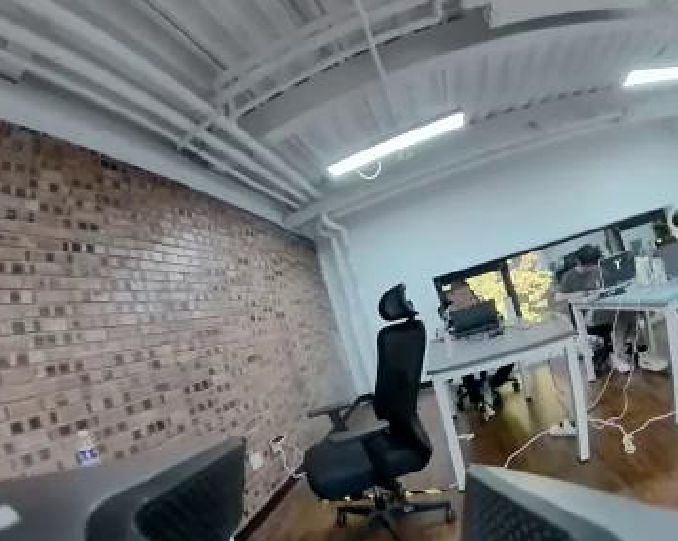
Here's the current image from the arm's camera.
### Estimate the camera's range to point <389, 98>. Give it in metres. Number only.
2.17

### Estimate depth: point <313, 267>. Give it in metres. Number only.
3.66

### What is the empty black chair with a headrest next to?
It is next to a white-legged desk, on the side nearer the brick wall.

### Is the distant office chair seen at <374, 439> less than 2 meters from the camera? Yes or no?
yes

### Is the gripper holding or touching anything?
No gripper can be clearly made out in the photo, and nothing is seen being held.

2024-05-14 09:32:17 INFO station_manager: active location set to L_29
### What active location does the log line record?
The log line records the active location as L_29.

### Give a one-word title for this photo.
Office

